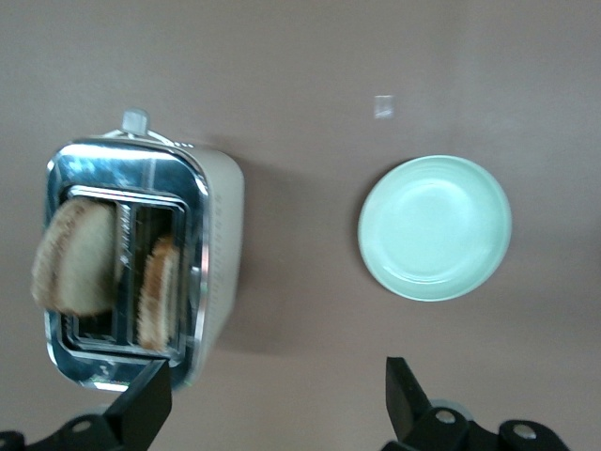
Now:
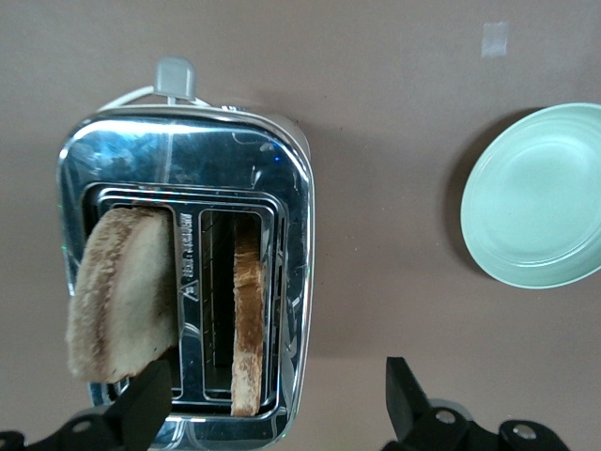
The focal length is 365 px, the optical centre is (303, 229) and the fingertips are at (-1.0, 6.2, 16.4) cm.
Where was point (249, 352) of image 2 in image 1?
[153, 298]
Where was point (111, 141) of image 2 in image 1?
[81, 156]
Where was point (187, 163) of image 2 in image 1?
[127, 173]
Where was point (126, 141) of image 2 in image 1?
[91, 157]
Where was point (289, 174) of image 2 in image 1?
[193, 184]
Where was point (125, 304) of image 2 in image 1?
[75, 259]
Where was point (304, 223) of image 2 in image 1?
[203, 218]
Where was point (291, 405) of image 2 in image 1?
[194, 356]
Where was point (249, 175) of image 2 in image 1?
[167, 183]
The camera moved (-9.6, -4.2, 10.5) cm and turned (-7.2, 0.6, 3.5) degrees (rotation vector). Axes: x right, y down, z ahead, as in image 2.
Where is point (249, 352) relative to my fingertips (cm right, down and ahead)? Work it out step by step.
In image 1: (153, 298)
Lens distortion: small
Corrected for the turn = (153, 298) rotated by (7.2, -0.6, -3.5) degrees = (154, 261)
Parallax in x = 154 − 249 = -95 px
Pixels from centre = 154 − 303 = -149 px
Depth = (focal length × move right − pixels from centre × move ahead) ÷ parallax = (365 × (-9.6) − (-149) × 10.5) ÷ (-95) = (-3504 − (-1564.5)) ÷ (-95) = -1939.5 ÷ (-95) = 20.4 cm
Right of the camera = (x − centre x) × depth ÷ focal length = (249 − 303) × 20.4 ÷ 365 = -3.0 cm
Down from the camera = (y − centre y) × depth ÷ focal length = (352 − 229) × 20.4 ÷ 365 = 6.9 cm
From the fingertips = (right, down, depth) − fingertips = (-3.0, 6.9, 20.4) − (-1.0, 6.2, 16.4) = (-2.0, 0.7, 4.0) cm
Between the fingers? no
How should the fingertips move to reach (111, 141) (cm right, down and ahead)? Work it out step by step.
In image 1: (81, 156)
Lens distortion: small
Corrected for the turn = (81, 156) rotated by (7.2, -0.6, -3.5) degrees = (63, 121)
Parallax in x = 63 − 111 = -48 px
Pixels from centre = 63 − 303 = -240 px
Depth = (focal length × move right − pixels from centre × move ahead) ÷ parallax = (365 × (-9.6) − (-240) × 10.5) ÷ (-48) = (-3504 − (-2520)) ÷ (-48) = -984 ÷ (-48) = 20.5 cm
Right of the camera = (x − centre x) × depth ÷ focal length = (111 − 303) × 20.5 ÷ 365 = -10.8 cm
Down from the camera = (y − centre y) × depth ÷ focal length = (141 − 229) × 20.5 ÷ 365 = -4.9 cm
From the fingertips = (right, down, depth) − fingertips = (-10.8, -4.9, 20.5) − (-1.0, 6.2, 16.4) = (-9.8, -11.1, 4.1) cm
Between the fingers? no
